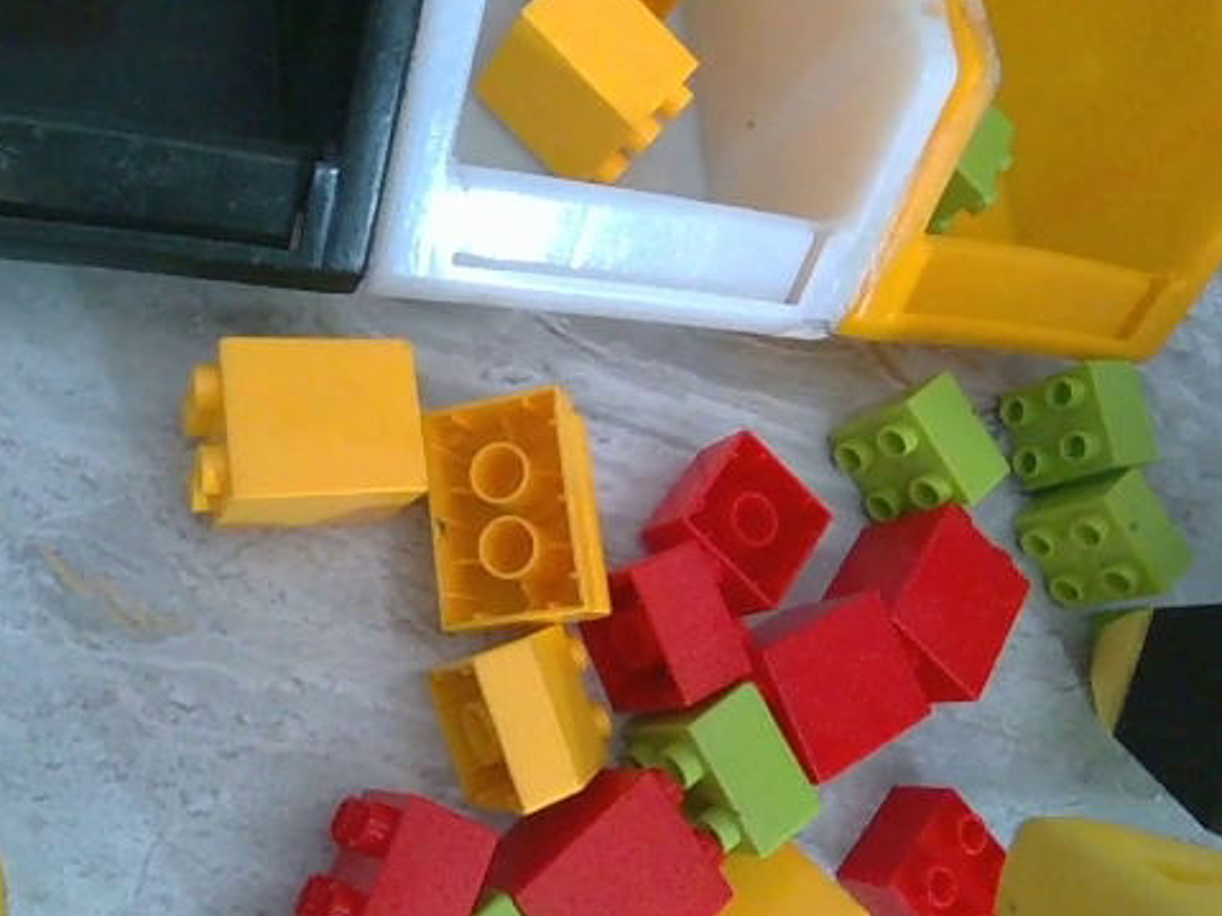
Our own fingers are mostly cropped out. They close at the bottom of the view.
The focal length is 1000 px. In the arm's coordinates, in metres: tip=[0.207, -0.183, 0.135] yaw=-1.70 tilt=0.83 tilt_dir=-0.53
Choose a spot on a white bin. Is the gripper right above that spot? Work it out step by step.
White bin: pixel (746, 223)
Spot straight below the gripper: (258, 837)
Error right in the image ≈ 0.092 m
Error up in the image ≈ 0.134 m
Image right, in the arm's axes = (cos(yaw), sin(yaw)) = (cos(-1.70), sin(-1.70)) = (-0.129, -0.992)
Image up, in the arm's axes = (-sin(yaw), cos(yaw)) = (0.992, -0.129)
Move = error right × image right + error up × image up = 0.092 × (-0.129, -0.992) + 0.134 × (0.992, -0.129) = (0.121, -0.109) m
Target = tip + move = (0.207, -0.183) + (0.121, -0.109) = (0.328, -0.292) m
Length of the move = √(0.121² + (-0.109)²) = 0.163 m
Lined up (within 0.02 m)? 0.163 ≥ 0.02, so no
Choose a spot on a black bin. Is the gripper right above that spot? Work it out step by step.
Black bin: pixel (207, 31)
Spot straight below the gripper: (258, 837)
Error right in the image ≈ -0.026 m
Error up in the image ≈ 0.179 m
Image right, in the arm's axes = (cos(yaw), sin(yaw)) = (cos(-1.70), sin(-1.70)) = (-0.129, -0.992)
Image up, in the arm's axes = (-sin(yaw), cos(yaw)) = (0.992, -0.129)
Move = error right × image right + error up × image up = -0.026 × (-0.129, -0.992) + 0.179 × (0.992, -0.129) = (0.181, 0.003) m
Target = tip + move = (0.207, -0.183) + (0.181, 0.003) = (0.388, -0.180) m
Length of the move = √(0.181² + 0.003²) = 0.181 m
Lined up (within 0.02 m)? 0.181 ≥ 0.02, so no
